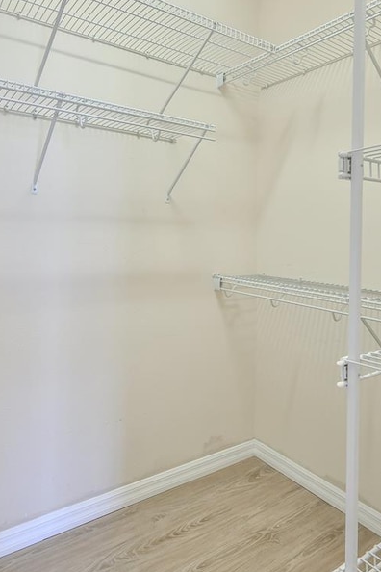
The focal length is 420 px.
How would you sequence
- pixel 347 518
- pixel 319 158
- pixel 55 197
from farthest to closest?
pixel 319 158 > pixel 55 197 > pixel 347 518

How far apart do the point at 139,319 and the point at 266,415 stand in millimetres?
892

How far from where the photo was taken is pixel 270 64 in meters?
1.82

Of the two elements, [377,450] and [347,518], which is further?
[377,450]

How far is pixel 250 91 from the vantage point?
6.85 ft

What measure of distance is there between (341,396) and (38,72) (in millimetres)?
1762

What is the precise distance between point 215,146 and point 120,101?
1.78 ft

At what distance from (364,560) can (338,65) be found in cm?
173

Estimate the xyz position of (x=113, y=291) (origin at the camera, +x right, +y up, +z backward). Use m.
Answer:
(-0.32, -0.01, -1.73)

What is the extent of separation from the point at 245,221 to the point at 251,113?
572mm

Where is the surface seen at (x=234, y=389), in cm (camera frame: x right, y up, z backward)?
(21, -50, -224)

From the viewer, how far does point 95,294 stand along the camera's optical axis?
169 cm

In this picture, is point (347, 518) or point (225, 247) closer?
point (347, 518)

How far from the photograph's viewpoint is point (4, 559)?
5.18ft

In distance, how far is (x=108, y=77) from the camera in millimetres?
1593

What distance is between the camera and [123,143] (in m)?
1.67

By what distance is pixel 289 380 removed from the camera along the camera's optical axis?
2135 mm

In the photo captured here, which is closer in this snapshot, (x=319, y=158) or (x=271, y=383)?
(x=319, y=158)

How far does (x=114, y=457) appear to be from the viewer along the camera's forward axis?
1.84 m

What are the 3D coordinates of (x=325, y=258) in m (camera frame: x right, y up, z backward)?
(0.59, 0.13, -1.91)

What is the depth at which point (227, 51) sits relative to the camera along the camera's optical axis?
1.82 metres

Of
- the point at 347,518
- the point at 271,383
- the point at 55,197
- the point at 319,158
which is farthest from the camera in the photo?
the point at 271,383

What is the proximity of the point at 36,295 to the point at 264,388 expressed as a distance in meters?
1.28
